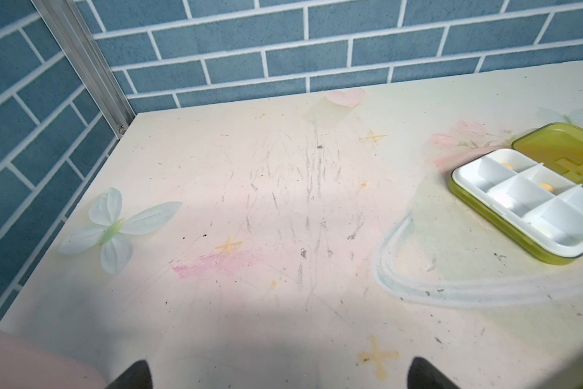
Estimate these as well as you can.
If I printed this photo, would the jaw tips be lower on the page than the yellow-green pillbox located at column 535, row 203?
Yes.
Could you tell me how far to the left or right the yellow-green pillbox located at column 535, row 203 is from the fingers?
Right: 198 millimetres.
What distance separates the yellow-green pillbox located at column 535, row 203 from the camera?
201 millimetres.
